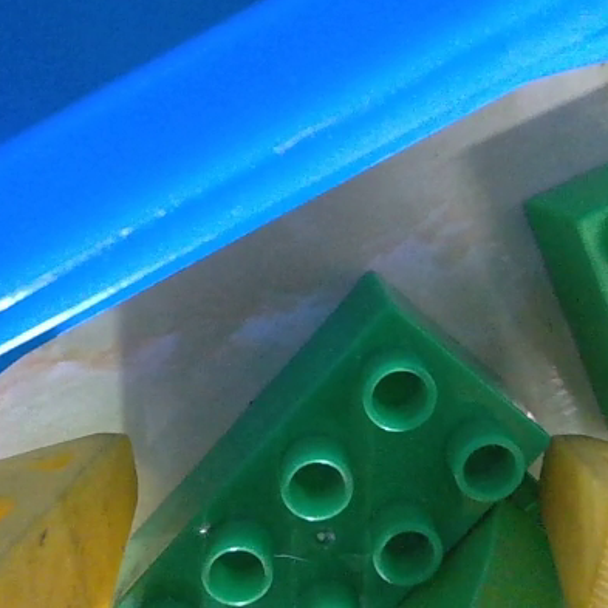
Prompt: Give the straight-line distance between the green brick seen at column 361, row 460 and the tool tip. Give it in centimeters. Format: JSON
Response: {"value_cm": 1.5}

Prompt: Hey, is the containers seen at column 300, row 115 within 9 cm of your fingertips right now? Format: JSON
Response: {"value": true}

